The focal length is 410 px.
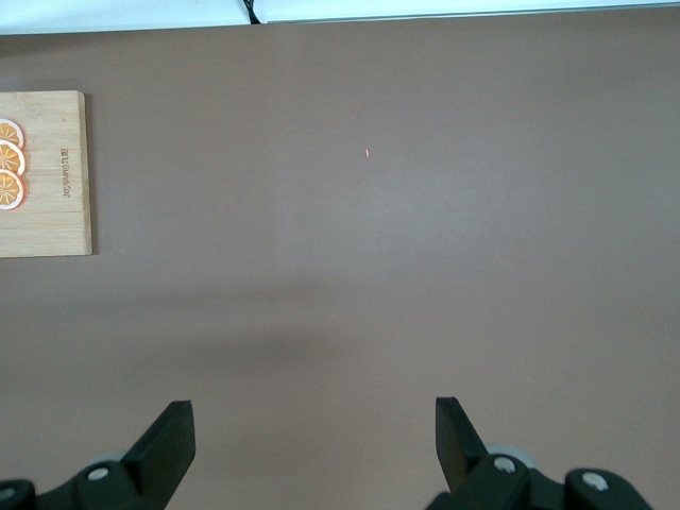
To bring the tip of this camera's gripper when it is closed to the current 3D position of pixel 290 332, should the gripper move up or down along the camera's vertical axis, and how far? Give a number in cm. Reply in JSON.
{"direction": "down", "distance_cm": 5.1}

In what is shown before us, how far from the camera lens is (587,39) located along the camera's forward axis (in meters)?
0.589

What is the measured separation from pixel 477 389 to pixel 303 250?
12.96 inches

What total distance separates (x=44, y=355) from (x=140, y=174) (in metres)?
0.308

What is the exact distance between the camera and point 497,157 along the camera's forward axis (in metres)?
0.595

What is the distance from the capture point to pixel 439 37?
59.1 centimetres

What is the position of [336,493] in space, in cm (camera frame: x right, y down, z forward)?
(-1.0, 35.5, 61.2)

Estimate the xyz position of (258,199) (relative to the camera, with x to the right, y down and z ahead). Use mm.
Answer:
(-122, -84, 600)

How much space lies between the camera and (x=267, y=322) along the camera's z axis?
60.5 cm

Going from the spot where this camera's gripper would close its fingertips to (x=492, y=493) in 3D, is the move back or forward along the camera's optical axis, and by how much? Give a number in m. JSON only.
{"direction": "back", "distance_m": 0.069}

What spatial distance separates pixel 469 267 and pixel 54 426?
0.663m

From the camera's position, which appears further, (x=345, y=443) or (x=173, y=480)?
(x=345, y=443)

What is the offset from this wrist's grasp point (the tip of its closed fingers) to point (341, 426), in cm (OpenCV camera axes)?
(0.9, 19.3, 44.5)

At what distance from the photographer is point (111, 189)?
0.601m

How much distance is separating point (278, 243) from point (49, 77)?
41.7cm

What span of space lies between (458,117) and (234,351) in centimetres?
47.4

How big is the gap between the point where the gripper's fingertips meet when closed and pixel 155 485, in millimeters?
63

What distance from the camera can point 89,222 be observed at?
0.597m

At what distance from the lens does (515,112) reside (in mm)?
593

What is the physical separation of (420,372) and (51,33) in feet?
2.411

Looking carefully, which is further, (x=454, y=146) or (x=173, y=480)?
(x=454, y=146)

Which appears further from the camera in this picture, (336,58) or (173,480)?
(336,58)

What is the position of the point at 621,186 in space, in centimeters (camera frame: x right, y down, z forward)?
(40.6, -10.3, 59.5)

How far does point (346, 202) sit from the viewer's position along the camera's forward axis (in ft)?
1.966

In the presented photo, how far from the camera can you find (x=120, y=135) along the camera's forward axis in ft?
1.965
